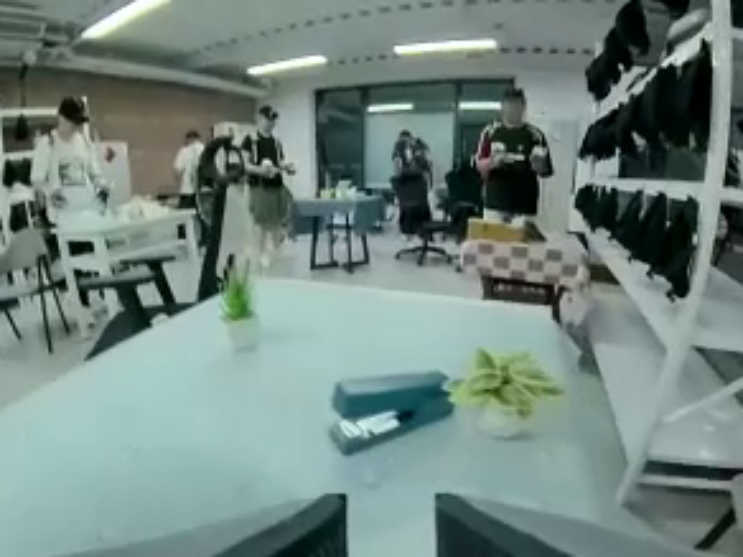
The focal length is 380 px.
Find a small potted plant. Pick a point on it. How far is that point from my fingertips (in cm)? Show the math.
Where the fingertips would meet: at (362, 488), depth ≈ 10.7 cm
Small potted plant: at (502, 385), depth ≈ 33.2 cm
Ahead = object depth - fingertip depth = 33.2 - 10.7 = 22.5 cm
Right of the fingertips ≈ 11.1 cm
Down from the fingertips ≈ 1.6 cm
Total distance = √(ahead² + right² + down²) = √(22.5² + 11.1² + 1.6²) = 25.1 cm
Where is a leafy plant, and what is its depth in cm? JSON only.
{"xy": [237, 281], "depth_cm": 50.7}
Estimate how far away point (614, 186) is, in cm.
172.5
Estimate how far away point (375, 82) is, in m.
4.978
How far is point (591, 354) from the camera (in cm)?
210.3
